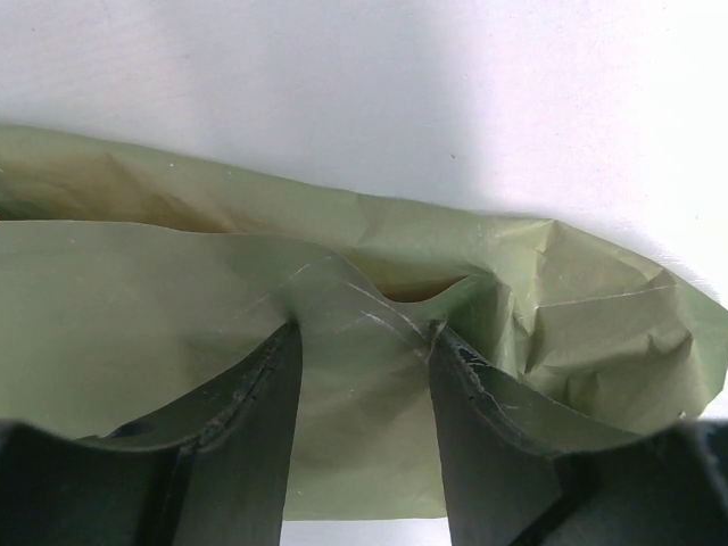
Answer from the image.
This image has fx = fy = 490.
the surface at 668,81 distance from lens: 10.5 cm
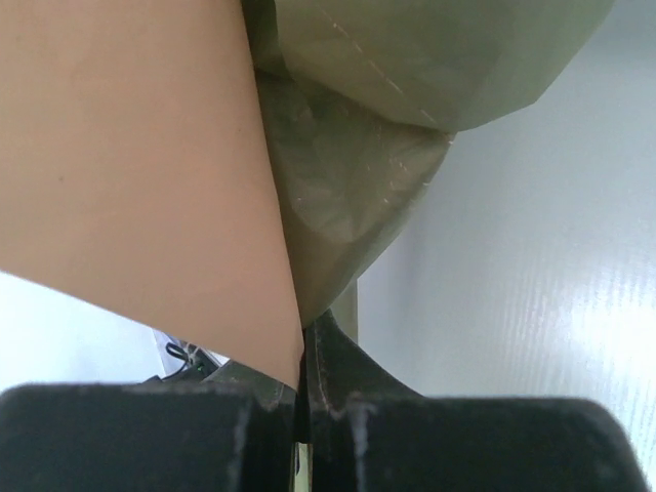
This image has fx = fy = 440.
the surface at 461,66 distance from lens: 9.0 cm
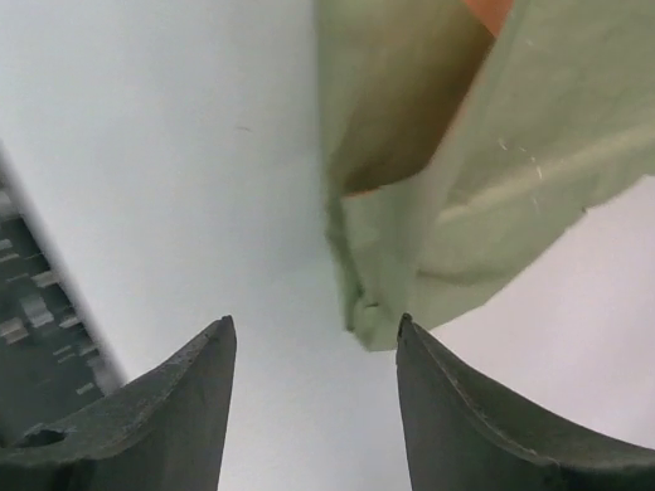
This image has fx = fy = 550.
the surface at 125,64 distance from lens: 19.1 cm
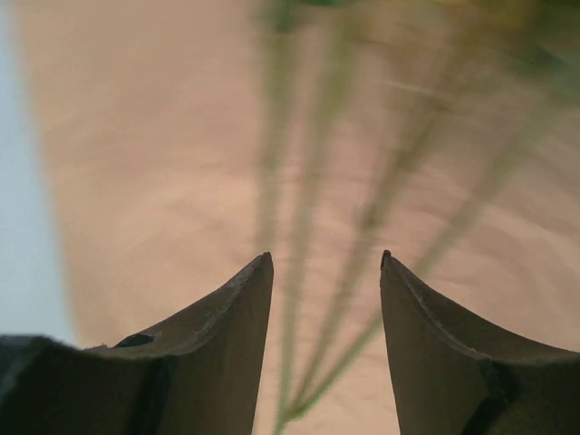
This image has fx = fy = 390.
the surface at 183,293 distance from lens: 31.3 cm
